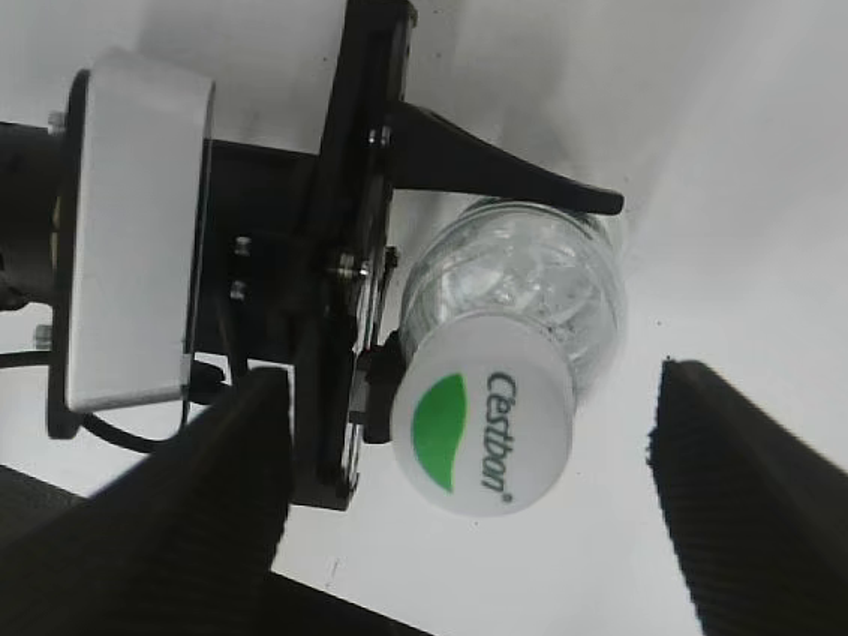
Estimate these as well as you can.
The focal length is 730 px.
(1) Measure the width of the white cap from the image. Answer in m. No need to be exact.
Solution: 0.03
